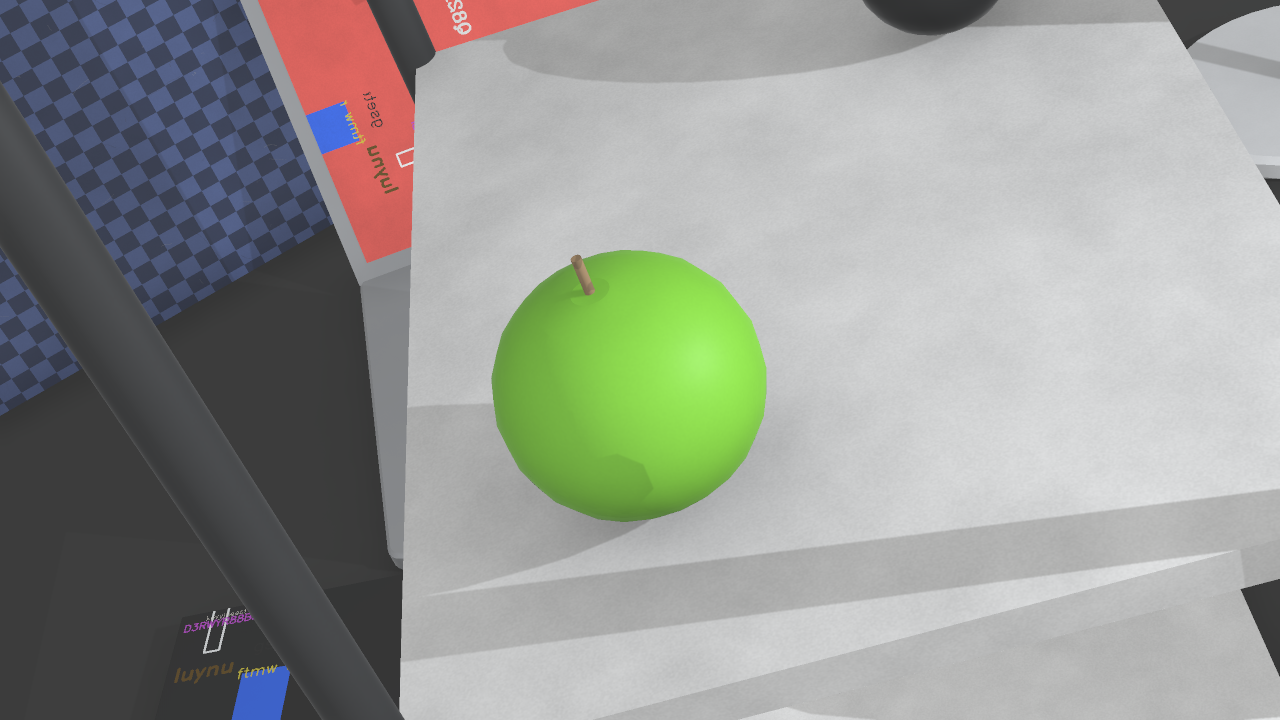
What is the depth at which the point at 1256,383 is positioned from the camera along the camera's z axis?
1.381 feet

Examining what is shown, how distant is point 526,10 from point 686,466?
0.63 meters

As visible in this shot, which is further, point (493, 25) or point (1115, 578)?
point (493, 25)

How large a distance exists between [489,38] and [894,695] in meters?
0.30

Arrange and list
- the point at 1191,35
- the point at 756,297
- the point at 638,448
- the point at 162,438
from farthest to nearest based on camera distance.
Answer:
the point at 1191,35 → the point at 756,297 → the point at 638,448 → the point at 162,438

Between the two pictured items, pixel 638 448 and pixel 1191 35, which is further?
pixel 1191 35

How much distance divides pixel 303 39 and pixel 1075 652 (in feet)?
1.78

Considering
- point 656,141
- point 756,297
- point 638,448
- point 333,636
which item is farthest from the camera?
point 656,141

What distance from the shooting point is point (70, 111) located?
3.307 ft

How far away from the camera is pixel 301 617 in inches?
14.55

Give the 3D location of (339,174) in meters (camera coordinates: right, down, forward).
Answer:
(-0.168, -0.104, 1.025)

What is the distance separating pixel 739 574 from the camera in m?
0.43

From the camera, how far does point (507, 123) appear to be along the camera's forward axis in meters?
0.60

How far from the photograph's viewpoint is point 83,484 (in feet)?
3.29

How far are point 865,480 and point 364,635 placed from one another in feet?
1.48

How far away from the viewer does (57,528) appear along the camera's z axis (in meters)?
0.98

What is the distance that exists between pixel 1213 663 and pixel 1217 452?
1.008 feet

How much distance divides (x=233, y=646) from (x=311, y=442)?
144 mm

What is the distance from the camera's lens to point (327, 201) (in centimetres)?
103.0

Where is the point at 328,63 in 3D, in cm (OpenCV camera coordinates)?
(-17.1, -16.3, 100.9)

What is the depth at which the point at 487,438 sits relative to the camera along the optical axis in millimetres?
488

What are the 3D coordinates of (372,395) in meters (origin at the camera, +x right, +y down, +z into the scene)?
(-0.141, 0.019, 0.965)

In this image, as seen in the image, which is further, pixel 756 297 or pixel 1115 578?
pixel 756 297
